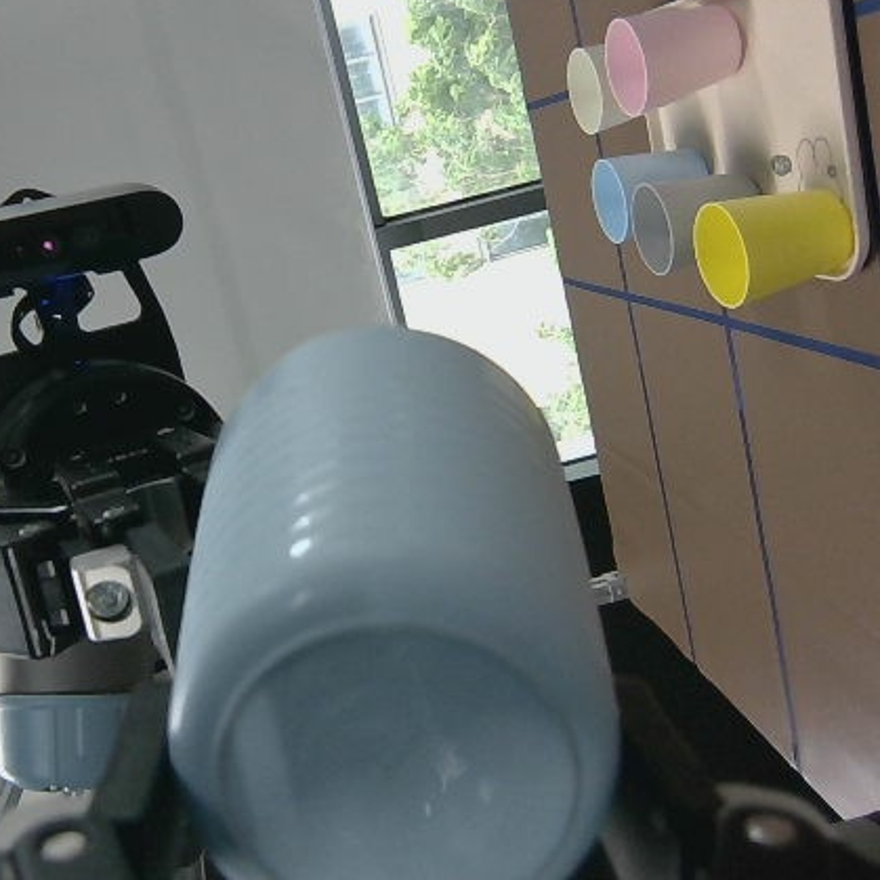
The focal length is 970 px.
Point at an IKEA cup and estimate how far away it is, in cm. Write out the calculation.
Pixel: (763, 244)
Edges: (767, 196), (782, 289)
Size in the image = √((782 - 767)² + (289 - 196)²) = 94 px
Actual size ≈ 6.5 cm
Distance = focal length × actual size / size in the image = 970 × 6.5 / 94 = 67.1 cm
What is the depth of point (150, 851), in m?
0.119
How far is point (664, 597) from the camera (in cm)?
129.5
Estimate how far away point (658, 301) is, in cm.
104.3
